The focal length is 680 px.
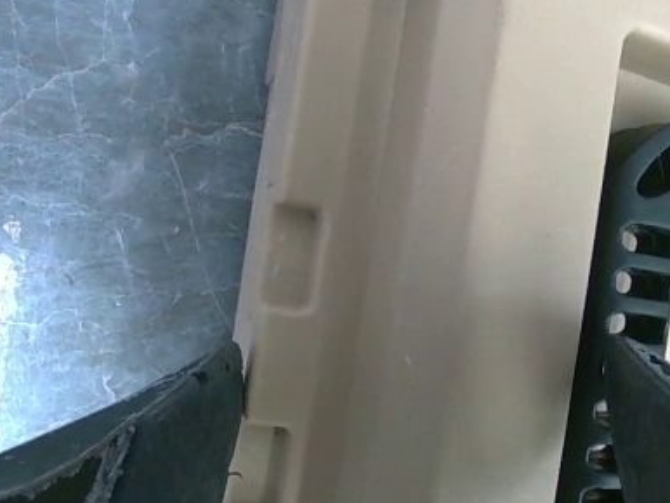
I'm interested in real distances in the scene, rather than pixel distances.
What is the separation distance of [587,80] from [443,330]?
6.3cm

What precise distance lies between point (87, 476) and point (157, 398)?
2.7 cm

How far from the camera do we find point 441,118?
143mm

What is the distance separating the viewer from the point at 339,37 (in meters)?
0.15

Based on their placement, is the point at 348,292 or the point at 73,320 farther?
the point at 73,320

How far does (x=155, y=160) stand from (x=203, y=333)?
3.26 inches

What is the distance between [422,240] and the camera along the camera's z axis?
14.3cm

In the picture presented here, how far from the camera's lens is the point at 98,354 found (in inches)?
12.52

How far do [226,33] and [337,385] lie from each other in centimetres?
22.4

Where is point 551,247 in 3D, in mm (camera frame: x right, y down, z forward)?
(47, -1, 143)

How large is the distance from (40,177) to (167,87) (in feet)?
0.22

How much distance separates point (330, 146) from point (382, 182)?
0.01 meters

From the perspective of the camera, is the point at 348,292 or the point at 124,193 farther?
the point at 124,193

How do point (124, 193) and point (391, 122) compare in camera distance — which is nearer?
point (391, 122)

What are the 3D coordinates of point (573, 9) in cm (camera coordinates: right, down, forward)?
(5.1, -5.2, 14.2)

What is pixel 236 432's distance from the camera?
0.14 m

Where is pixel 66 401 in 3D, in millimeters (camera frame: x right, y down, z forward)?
(-116, 66, 315)

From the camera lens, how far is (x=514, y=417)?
0.463 feet

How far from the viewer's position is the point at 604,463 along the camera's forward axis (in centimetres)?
15.0

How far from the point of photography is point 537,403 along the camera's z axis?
143 mm

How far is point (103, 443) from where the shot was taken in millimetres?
94
